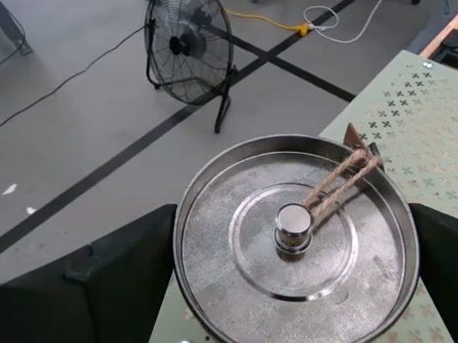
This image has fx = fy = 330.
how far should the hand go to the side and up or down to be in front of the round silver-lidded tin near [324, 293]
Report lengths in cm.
right by 0.7 centimetres, down by 1.0 centimetres
